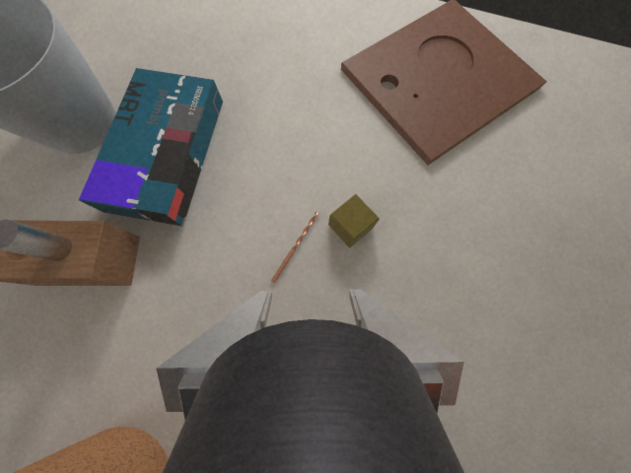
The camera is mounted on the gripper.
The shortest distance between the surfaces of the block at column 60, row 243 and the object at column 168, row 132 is 1.4 cm.
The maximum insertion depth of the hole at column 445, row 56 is 0.3 cm.
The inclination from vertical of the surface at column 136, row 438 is 3°.
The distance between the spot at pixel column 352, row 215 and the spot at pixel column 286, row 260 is 5.8 cm.
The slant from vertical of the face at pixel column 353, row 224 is 90°.
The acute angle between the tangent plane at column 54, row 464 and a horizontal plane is 88°.
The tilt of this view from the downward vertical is 16°.
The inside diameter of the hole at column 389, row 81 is 1.6 cm.
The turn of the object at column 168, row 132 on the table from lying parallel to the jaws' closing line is 79°.
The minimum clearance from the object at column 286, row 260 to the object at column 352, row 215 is 1.0 cm.
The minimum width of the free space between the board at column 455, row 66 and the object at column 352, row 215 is 7.2 cm.
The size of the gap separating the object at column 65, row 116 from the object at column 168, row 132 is 1.4 cm.
